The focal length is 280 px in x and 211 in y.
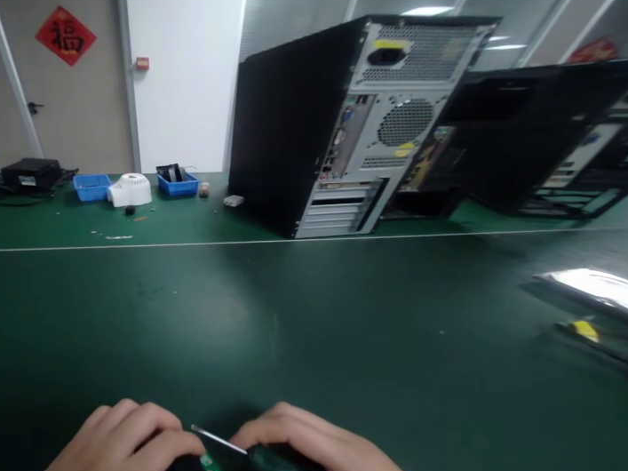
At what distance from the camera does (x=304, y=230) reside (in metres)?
0.59

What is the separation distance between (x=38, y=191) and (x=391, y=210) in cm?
92.7

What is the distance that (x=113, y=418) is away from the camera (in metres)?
0.17

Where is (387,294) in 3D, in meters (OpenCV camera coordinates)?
(0.089, 0.107, 0.476)

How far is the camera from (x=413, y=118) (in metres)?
0.53

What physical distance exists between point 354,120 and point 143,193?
1.555ft

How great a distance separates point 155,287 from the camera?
0.36 meters

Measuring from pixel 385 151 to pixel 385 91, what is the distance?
11.5 cm

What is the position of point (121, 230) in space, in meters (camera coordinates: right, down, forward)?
(-0.368, -0.014, 0.482)

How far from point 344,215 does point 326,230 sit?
49 millimetres

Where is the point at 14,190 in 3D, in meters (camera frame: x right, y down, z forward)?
(-0.783, -0.176, 0.518)

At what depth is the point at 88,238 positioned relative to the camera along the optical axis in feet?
1.40

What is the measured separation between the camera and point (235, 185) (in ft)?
2.70

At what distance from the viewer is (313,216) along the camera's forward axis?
0.58 metres

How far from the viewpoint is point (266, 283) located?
0.44 meters

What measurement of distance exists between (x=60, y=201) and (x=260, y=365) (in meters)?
0.69

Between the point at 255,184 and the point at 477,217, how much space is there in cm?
52.1

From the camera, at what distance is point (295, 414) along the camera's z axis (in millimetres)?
209
